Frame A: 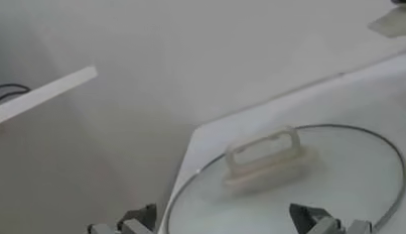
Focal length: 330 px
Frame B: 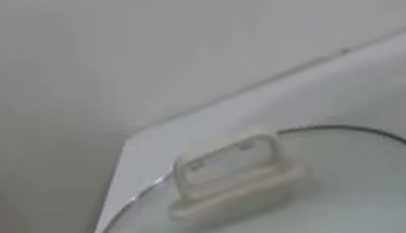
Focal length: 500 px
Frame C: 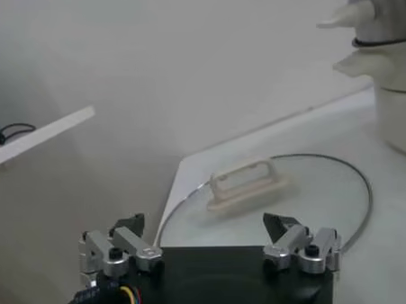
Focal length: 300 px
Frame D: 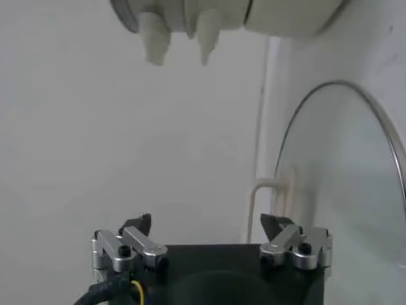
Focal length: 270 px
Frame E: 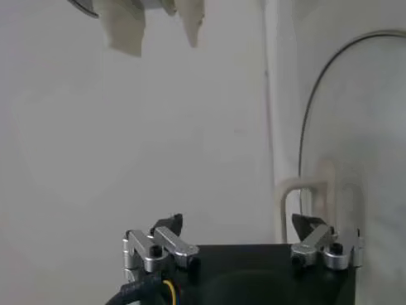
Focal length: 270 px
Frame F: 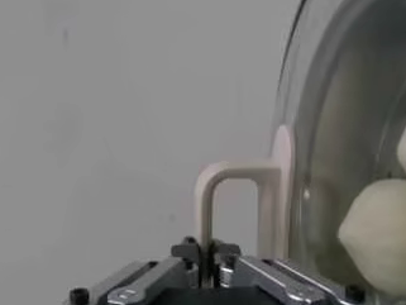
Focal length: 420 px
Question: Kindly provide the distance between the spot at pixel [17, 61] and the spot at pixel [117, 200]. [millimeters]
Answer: 212 mm

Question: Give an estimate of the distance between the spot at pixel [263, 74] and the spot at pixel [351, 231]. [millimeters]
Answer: 273 mm

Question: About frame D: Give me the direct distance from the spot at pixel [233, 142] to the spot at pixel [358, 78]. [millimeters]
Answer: 399 mm

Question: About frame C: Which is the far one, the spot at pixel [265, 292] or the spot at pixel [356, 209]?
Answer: the spot at pixel [356, 209]

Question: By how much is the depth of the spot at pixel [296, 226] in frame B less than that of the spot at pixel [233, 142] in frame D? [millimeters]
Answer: 238 mm

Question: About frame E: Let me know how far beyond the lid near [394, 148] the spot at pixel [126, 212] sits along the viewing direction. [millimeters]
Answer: 401 mm

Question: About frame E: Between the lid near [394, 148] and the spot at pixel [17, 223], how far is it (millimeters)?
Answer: 658 mm

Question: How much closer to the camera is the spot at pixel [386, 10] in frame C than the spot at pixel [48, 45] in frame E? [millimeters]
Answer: 224 mm

